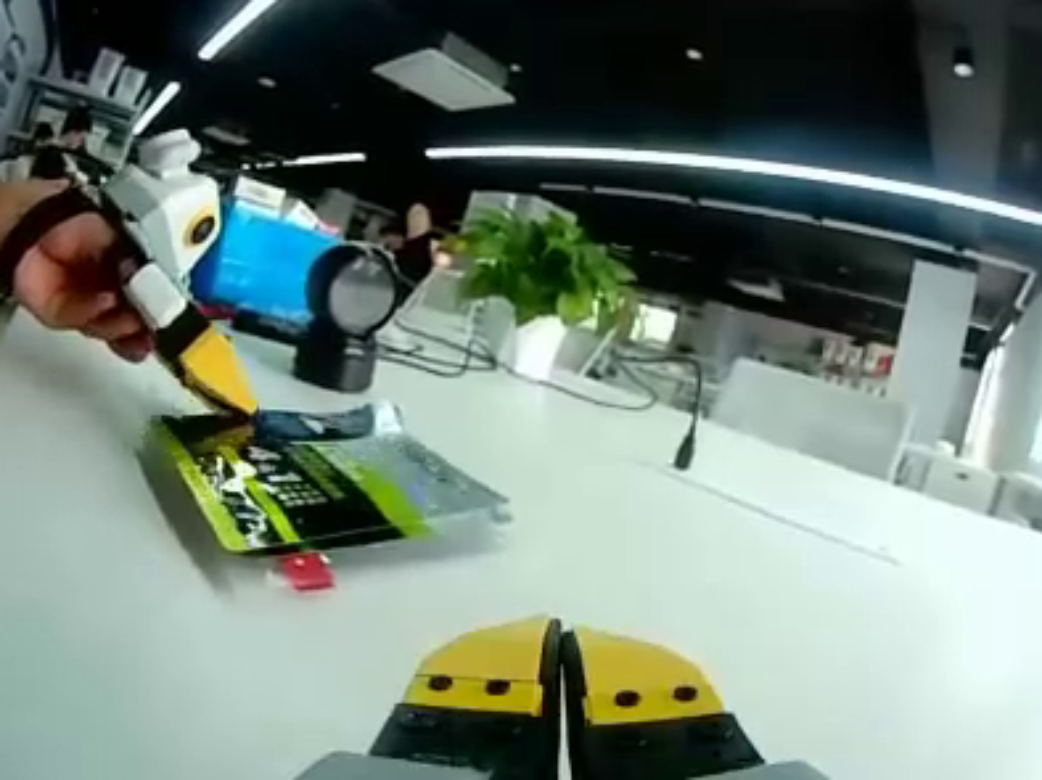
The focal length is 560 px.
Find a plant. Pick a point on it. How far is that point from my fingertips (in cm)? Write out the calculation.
Where the fingertips would meet: pixel (630, 581), depth ≈ 12.8 cm
Plant: pixel (538, 263), depth ≈ 99.2 cm
Ahead = object depth - fingertip depth = 99.2 - 12.8 = 86.4 cm
Right of the fingertips ≈ -9.2 cm
Down from the fingertips ≈ -21.6 cm
Distance = √(ahead² + right² + down²) = √(86.4² + (-9.2)² + (-21.6)²) = 89.5 cm
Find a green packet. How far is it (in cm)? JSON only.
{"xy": [279, 479], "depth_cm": 21.1}
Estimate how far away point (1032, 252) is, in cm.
367.7
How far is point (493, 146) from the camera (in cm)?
480.2
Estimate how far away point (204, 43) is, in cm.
365.1
